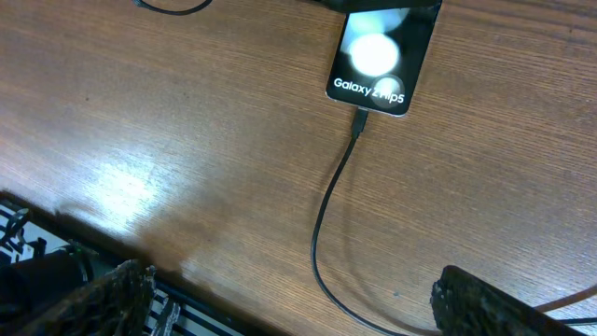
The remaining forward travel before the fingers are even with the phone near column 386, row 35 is 20.6 centimeters.
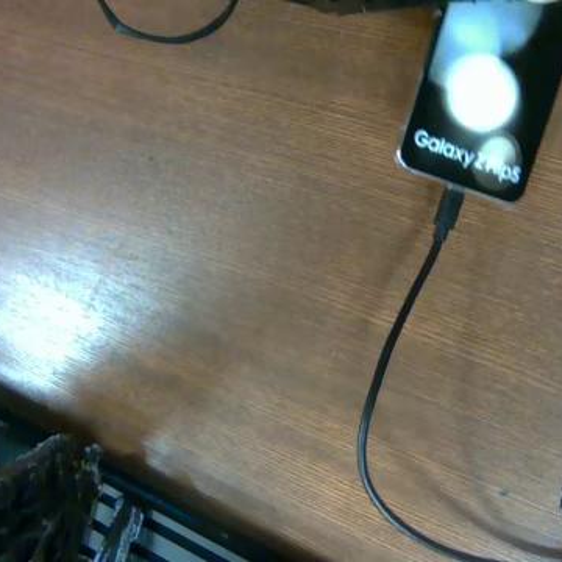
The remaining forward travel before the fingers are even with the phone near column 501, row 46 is 19.1 centimeters.
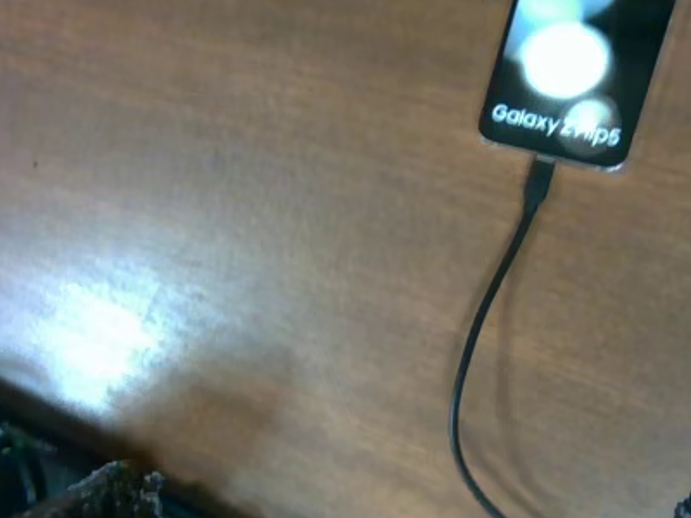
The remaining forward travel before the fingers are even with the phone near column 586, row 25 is 21.0 centimeters.
